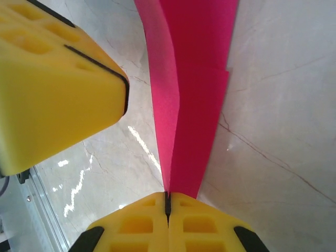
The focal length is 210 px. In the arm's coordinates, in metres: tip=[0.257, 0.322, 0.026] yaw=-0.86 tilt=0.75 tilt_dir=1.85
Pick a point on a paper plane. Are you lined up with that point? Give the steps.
Paper plane: pixel (195, 105)
Spot straight below the gripper: (181, 196)
Gap right in the image ~ 0.007 m
Gap up in the image ~ 0.044 m
Image right, in the arm's axes = (cos(yaw), sin(yaw)) = (cos(-0.86), sin(-0.86)) = (0.652, -0.758)
Image up, in the arm's axes = (-sin(yaw), cos(yaw)) = (0.758, 0.652)
Move = gap right * image right + gap up * image up = 0.007 * (0.652, -0.758) + 0.044 * (0.758, 0.652) = (0.038, 0.023) m
Target = tip + move = (0.257, 0.322) + (0.038, 0.023) = (0.295, 0.345) m
Distance to move = sqrt(0.038**2 + 0.023**2) = 0.044 m
Lined up (within 0.02 m)? 0.044 >= 0.02, so no
